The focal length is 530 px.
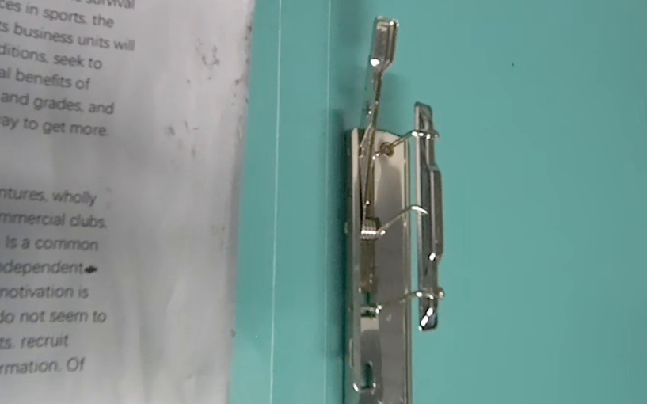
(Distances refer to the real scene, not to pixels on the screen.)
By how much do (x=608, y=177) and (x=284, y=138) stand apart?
196 mm

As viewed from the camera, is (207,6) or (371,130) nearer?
(207,6)

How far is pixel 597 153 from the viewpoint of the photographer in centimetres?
28.0

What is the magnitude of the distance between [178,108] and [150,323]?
53 mm

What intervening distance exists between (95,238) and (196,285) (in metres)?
0.029

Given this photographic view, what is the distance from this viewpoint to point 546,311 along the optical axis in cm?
24.8

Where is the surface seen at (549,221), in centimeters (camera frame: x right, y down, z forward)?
(10.3, 0.7, 25.4)

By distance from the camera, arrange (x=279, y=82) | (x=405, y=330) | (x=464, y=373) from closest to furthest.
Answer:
(x=279, y=82) → (x=405, y=330) → (x=464, y=373)

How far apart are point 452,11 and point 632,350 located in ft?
0.621

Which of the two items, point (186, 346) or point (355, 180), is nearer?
point (186, 346)

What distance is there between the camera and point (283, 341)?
17.1 centimetres

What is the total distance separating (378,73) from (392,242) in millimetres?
54

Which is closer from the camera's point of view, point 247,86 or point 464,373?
point 247,86

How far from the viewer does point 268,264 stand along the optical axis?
0.551 feet

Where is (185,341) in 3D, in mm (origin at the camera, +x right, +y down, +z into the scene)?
(-37, 34, 145)

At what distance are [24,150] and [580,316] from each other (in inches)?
9.61

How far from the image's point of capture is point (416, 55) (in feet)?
0.681

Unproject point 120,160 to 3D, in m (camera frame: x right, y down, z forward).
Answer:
(-0.054, -0.011, 0.137)

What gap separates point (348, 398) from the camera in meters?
0.182

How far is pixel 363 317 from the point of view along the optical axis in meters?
0.183

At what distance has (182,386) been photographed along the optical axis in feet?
0.481

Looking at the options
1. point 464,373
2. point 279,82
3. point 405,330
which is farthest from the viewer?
point 464,373

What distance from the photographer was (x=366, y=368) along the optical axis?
0.608ft
